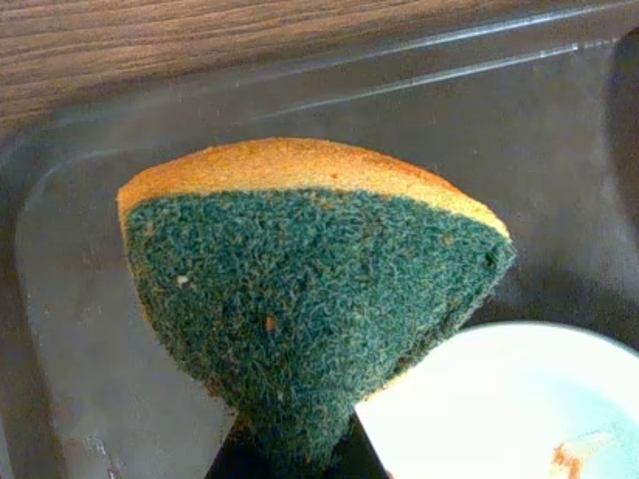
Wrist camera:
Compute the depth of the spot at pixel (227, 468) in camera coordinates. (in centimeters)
6.3
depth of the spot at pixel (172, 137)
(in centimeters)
19.9
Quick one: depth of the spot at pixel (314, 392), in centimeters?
6.9
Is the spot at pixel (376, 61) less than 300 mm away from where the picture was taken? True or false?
True
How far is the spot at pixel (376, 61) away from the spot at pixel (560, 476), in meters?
0.184
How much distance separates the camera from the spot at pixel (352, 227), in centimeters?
7.2
